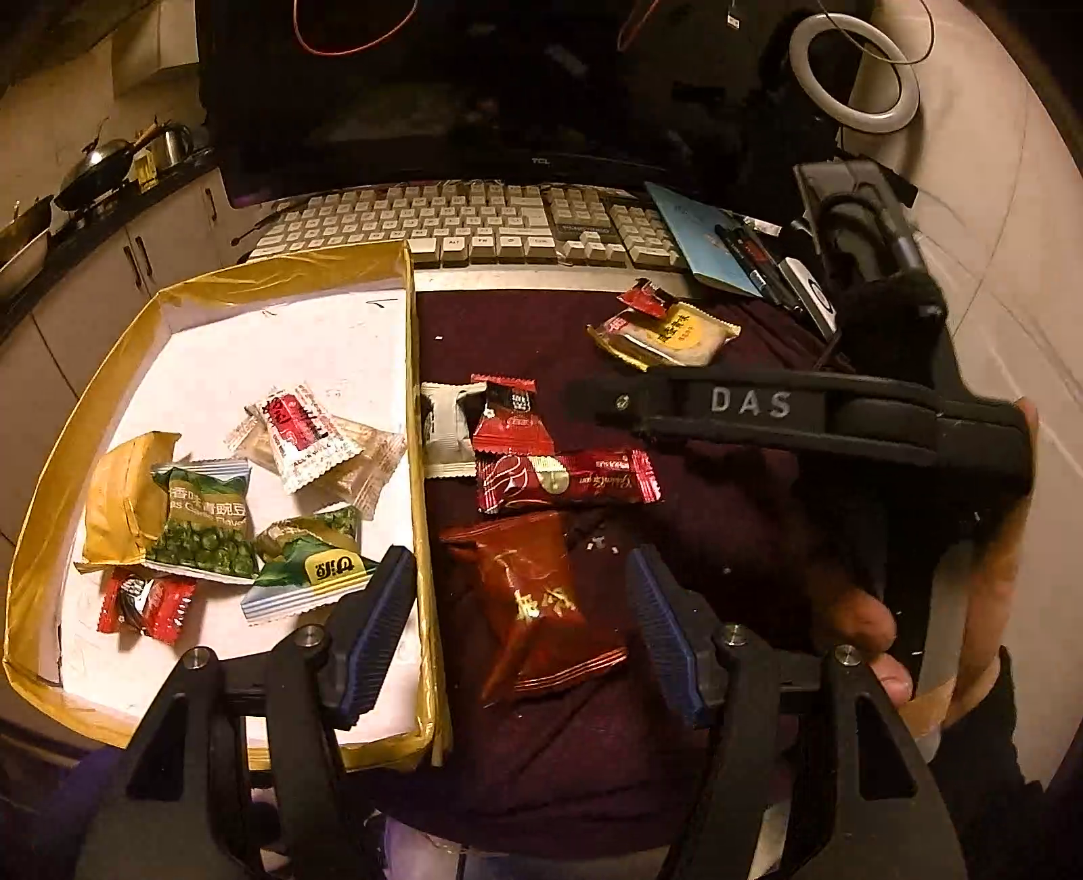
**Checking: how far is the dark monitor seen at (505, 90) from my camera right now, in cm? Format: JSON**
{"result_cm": 29.7}

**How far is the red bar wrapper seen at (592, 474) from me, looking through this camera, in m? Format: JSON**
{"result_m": 0.190}

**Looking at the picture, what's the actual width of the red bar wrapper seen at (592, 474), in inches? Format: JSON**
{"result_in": 0.9}

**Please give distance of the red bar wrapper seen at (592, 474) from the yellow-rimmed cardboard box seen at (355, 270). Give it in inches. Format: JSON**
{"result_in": 9.1}

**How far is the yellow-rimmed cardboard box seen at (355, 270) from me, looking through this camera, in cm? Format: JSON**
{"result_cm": 27.9}

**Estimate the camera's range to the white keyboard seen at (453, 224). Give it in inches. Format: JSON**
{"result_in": 12.9}

